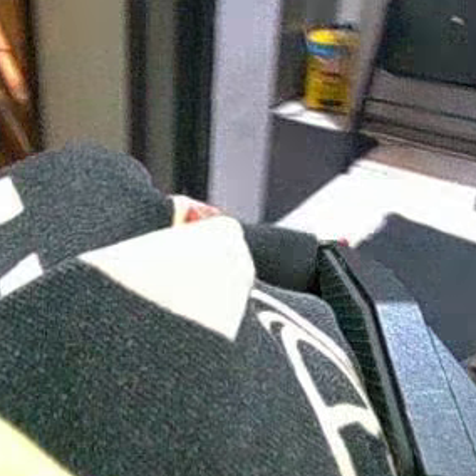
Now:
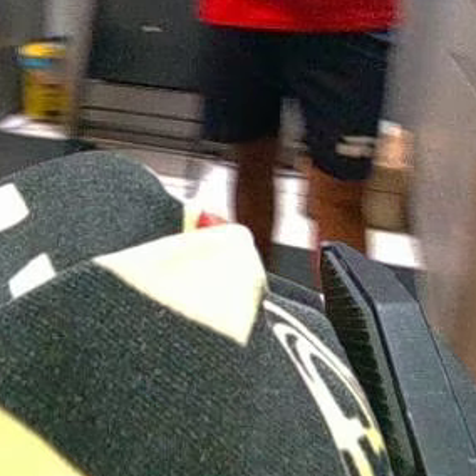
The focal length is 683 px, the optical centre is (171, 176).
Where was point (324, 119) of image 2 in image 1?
out of view
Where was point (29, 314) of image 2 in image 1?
on the gripper
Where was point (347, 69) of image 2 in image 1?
out of view
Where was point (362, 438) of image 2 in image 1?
on the gripper
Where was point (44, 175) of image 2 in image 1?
on the gripper
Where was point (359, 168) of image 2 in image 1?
out of view
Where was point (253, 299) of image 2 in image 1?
on the gripper
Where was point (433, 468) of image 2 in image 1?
on the gripper
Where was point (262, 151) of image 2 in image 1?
out of view
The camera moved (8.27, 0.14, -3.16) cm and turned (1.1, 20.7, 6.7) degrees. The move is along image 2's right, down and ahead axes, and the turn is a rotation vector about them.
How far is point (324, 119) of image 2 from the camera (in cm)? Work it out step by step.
In image 1: out of view, so can't triangulate
Estimated depth ≈ 109.9 cm
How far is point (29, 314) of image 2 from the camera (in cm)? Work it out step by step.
In image 1: it moves with the camera, so can't triangulate
Estimated depth ≈ 7.0 cm
